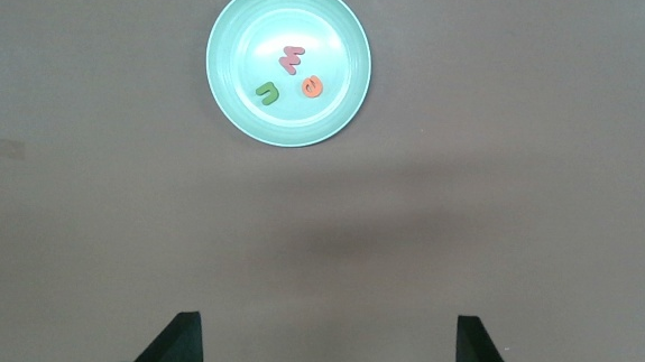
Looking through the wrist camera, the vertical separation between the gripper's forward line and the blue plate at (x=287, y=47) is 163 mm up.
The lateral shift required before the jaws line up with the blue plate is 78 mm to the left.
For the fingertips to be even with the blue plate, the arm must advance 401 mm.
